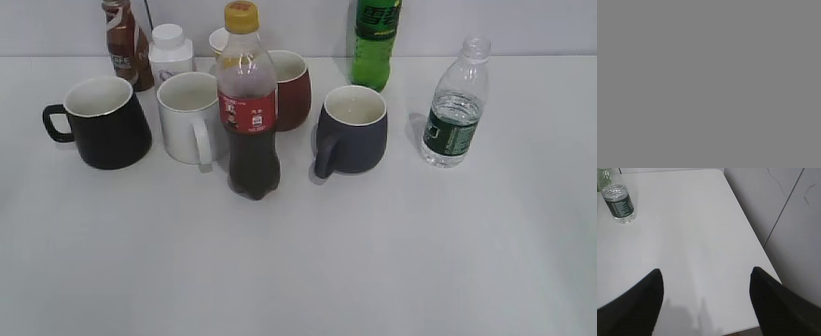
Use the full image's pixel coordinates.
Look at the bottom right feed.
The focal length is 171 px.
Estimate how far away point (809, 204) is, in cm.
32.6
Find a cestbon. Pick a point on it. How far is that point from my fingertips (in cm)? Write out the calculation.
Where the fingertips would meet: pixel (707, 281), depth ≈ 12.1 cm
Cestbon: pixel (619, 201), depth ≈ 40.8 cm
Ahead = object depth - fingertip depth = 40.8 - 12.1 = 28.7 cm
Right of the fingertips ≈ -21.2 cm
Down from the fingertips ≈ -13.0 cm
Straight-line distance = √(ahead² + right² + down²) = √(28.7² + (-21.2)² + (-13.0)²) = 38.0 cm
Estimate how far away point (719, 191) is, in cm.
56.7
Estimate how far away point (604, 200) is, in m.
0.505
